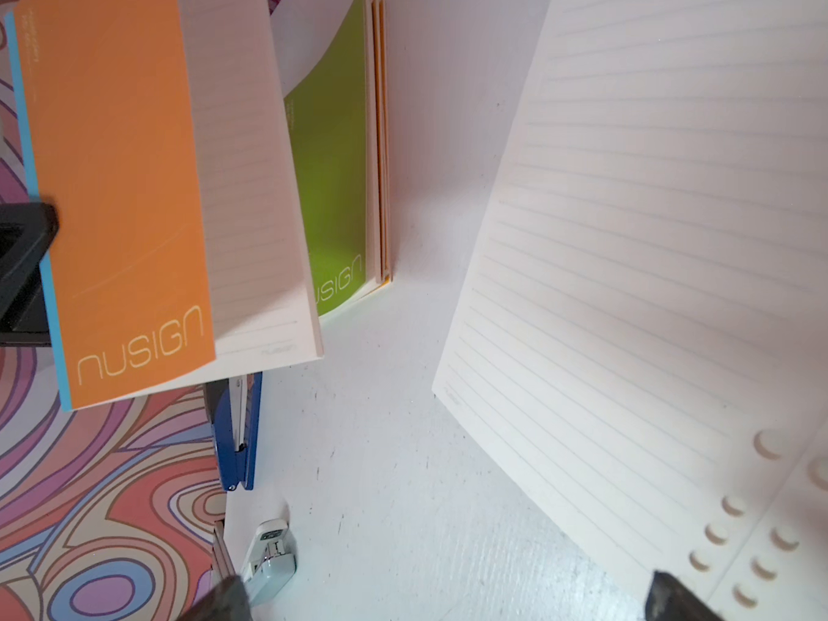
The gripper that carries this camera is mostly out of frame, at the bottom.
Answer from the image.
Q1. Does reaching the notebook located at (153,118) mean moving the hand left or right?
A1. left

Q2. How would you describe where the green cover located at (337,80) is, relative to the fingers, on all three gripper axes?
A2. left 98 mm, up 132 mm, forward 334 mm

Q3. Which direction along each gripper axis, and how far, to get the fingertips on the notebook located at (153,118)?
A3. left 137 mm, up 98 mm, forward 149 mm

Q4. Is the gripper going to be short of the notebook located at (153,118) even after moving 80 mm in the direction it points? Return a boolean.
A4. true

